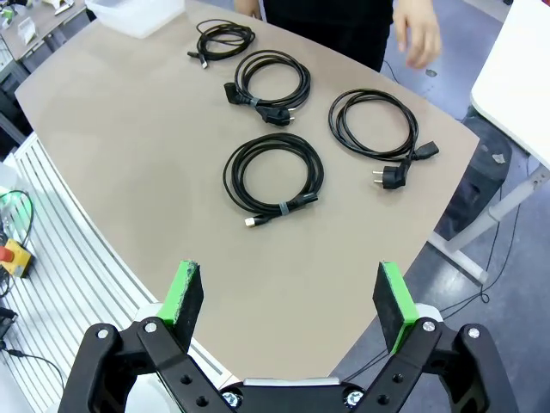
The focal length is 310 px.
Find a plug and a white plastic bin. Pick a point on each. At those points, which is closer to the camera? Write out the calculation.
Plug: at (394, 175), depth: about 45.6 cm
White plastic bin: at (134, 17), depth: about 61.4 cm
Depths: 45.6 < 61.4
Closer: plug
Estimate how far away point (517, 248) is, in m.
1.271
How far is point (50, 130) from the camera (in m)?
0.611
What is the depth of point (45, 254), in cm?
64.6
